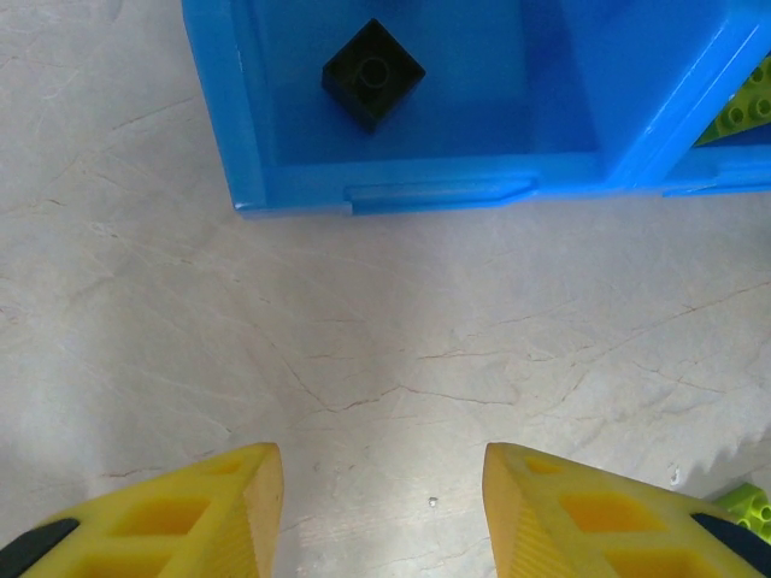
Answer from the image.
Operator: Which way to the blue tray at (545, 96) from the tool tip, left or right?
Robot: right
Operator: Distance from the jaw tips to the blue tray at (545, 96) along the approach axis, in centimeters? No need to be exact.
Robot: 18
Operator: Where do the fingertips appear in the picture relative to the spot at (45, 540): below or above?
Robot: above
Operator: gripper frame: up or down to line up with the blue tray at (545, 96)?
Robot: up
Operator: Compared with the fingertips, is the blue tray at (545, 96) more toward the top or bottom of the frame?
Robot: top
